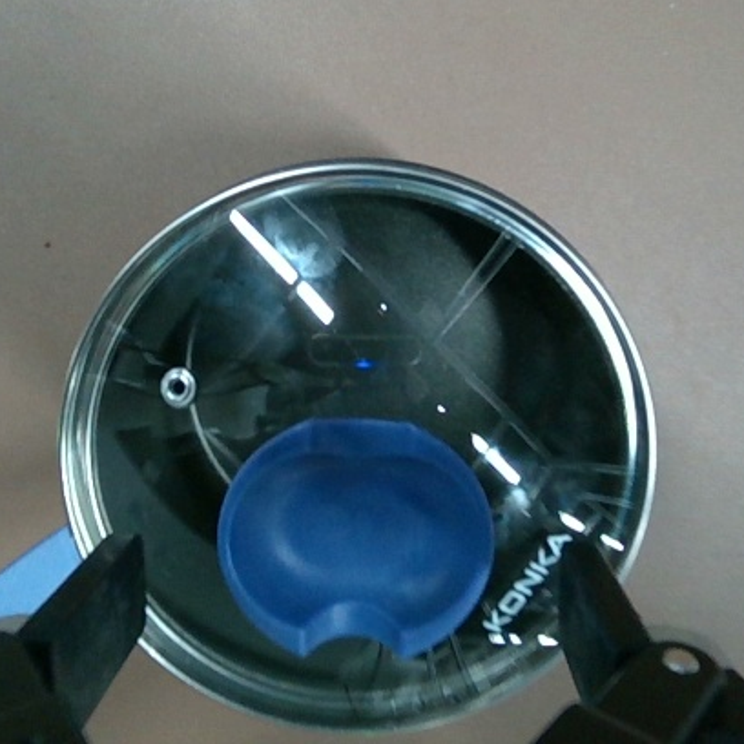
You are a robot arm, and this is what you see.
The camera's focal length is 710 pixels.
To be in line with the lid at (382,298), the fingertips should slide 0.005 m to the right.
The gripper-frame vertical offset from the gripper line to the lid at (382,298) comes out to 0.061 m up.
